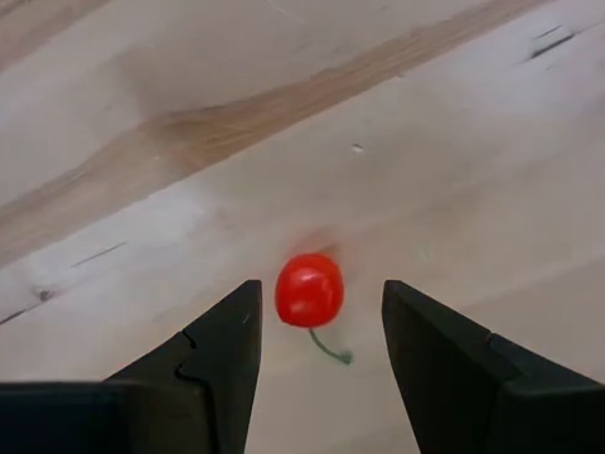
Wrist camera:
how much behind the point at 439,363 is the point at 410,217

65 millimetres

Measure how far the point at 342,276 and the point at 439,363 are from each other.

73 millimetres

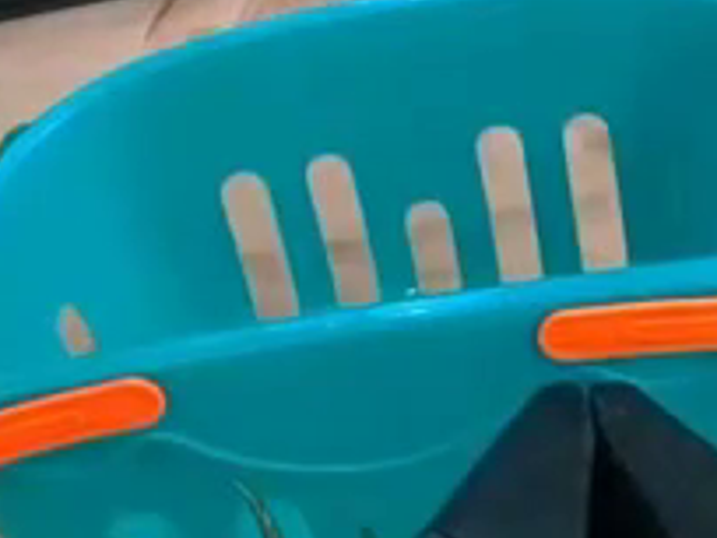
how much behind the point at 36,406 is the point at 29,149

117 millimetres

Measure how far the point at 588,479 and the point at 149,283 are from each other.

284 millimetres

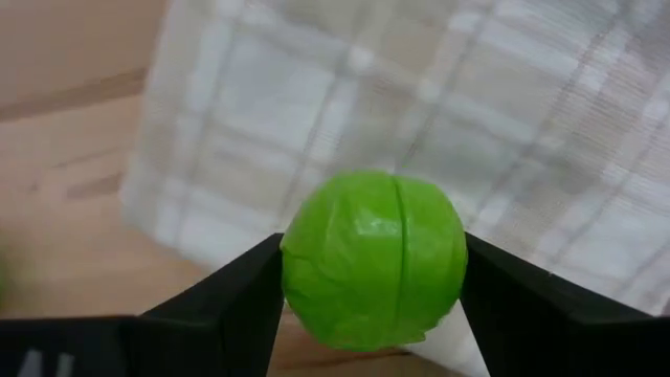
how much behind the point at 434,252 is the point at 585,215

57 millimetres

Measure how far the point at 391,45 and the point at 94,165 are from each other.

157 millimetres

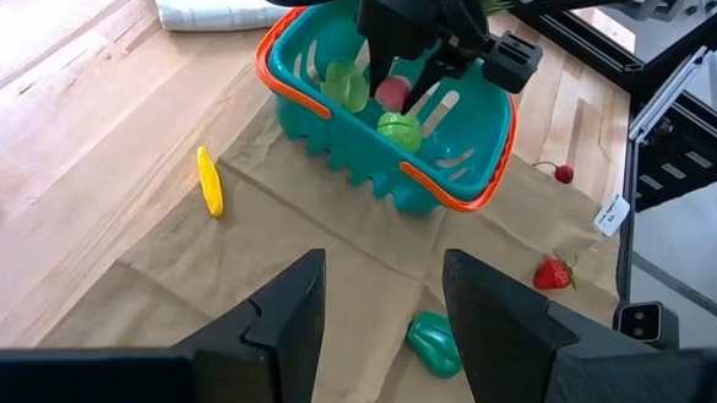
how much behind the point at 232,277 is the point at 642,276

1443 millimetres

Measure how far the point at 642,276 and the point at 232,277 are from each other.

2011 millimetres

